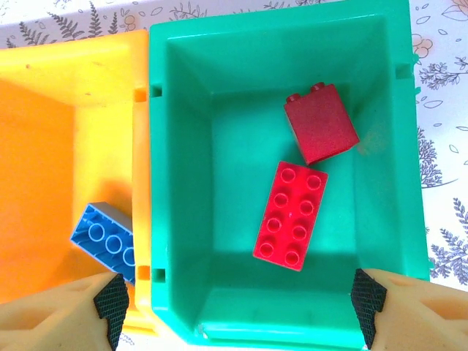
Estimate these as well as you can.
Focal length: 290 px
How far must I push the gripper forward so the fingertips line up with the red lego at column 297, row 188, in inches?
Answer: 3.5 inches
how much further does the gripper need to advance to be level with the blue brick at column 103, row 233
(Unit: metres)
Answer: 0.097 metres
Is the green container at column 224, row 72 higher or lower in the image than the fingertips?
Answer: higher
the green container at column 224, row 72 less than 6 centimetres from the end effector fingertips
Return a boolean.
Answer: false
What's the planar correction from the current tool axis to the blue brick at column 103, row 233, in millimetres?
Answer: left: 95 millimetres, down: 51 millimetres
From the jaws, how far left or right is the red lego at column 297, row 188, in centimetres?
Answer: right: 3.8 centimetres
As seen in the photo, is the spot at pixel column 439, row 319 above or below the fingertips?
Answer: below
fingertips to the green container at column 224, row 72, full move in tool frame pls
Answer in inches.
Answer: left: 0.3 inches, up: 2.1 inches, forward: 4.6 inches
